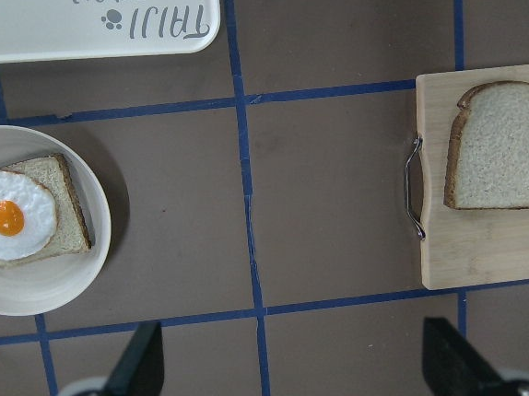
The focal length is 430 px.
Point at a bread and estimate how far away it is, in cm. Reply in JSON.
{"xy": [500, 131], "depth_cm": 44.2}
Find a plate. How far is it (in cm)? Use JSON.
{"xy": [36, 287], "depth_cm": 46.1}
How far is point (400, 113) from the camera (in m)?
0.46
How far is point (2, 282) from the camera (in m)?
0.46
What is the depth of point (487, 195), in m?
0.45
